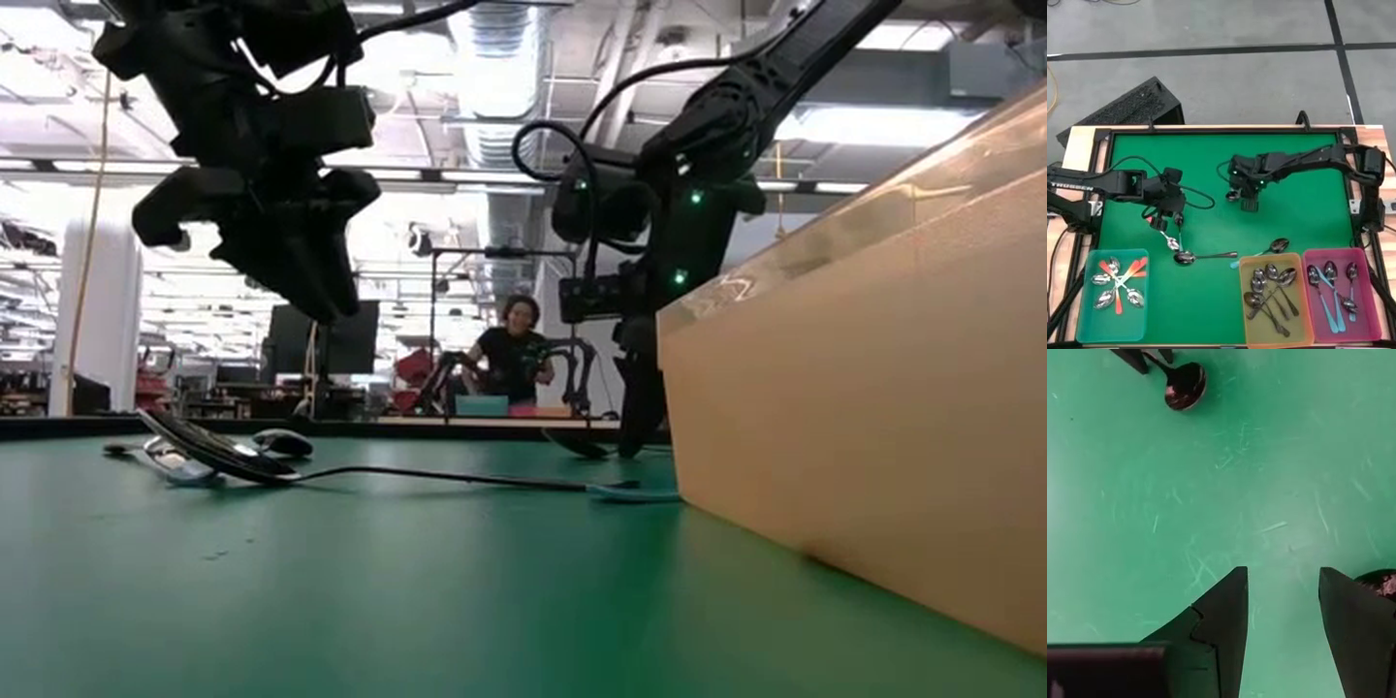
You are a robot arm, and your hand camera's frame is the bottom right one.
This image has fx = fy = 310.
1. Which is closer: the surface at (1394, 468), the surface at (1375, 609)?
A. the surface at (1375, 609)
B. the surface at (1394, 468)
A. the surface at (1375, 609)
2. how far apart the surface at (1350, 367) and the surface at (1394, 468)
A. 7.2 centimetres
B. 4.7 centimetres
A. 7.2 centimetres
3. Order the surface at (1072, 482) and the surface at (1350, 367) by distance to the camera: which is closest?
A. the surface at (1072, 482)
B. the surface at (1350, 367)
B. the surface at (1350, 367)
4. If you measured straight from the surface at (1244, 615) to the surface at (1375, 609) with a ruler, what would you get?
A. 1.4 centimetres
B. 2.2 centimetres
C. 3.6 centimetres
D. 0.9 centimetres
C. 3.6 centimetres
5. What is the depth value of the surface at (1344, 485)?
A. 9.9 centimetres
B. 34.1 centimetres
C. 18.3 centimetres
C. 18.3 centimetres
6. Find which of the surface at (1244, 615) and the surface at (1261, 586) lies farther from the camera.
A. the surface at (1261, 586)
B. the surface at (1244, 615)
A. the surface at (1261, 586)
